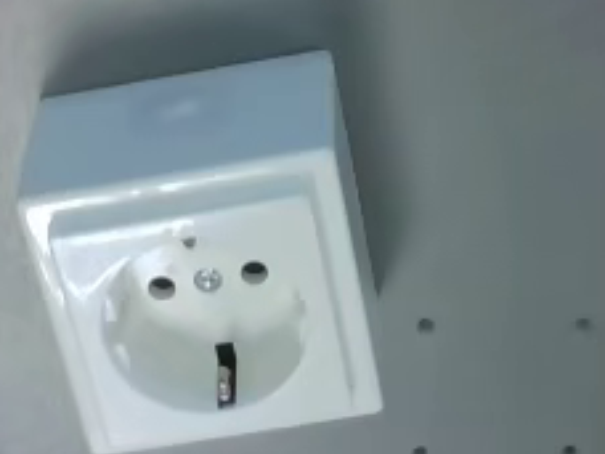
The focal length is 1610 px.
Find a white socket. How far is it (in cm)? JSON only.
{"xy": [189, 203], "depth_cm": 30.0}
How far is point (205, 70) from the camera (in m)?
0.33
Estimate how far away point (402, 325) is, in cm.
36.8
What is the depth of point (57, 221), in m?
0.30
